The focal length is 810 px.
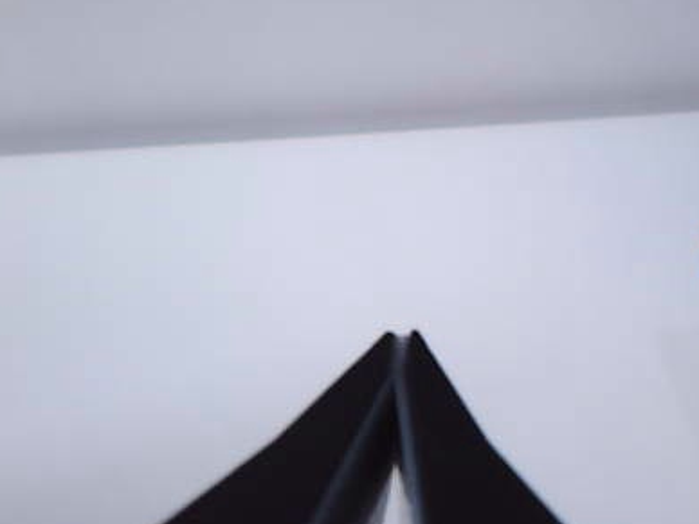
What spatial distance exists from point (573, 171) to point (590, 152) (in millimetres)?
24

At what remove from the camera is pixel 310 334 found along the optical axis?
0.380m

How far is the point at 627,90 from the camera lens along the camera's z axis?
534mm

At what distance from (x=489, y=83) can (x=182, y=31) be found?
0.201m

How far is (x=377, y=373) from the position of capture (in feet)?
0.391

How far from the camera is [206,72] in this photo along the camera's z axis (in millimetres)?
547

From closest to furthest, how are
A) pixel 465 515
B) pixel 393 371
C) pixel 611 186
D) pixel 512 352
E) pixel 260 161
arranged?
1. pixel 465 515
2. pixel 393 371
3. pixel 512 352
4. pixel 611 186
5. pixel 260 161

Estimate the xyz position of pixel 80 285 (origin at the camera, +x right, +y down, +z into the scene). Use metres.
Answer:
(-0.137, 0.011, 0.439)

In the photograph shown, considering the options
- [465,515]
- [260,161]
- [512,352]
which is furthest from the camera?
[260,161]

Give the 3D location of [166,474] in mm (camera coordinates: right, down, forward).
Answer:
(-70, 82, 331)

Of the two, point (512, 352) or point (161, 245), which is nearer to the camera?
point (512, 352)

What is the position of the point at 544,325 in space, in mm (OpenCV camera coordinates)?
(88, 29, 361)

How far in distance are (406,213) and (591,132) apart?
13.8cm

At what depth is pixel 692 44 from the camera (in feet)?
1.666

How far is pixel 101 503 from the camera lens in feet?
1.067

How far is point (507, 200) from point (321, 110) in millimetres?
173

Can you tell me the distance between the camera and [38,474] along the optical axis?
0.342 metres

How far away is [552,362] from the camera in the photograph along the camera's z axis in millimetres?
342

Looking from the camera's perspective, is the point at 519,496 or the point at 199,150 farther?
the point at 199,150

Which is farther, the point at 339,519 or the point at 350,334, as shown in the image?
the point at 350,334

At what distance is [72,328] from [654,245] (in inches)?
11.31

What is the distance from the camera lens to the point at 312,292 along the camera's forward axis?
0.404 meters

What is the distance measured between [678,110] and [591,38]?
0.084 meters
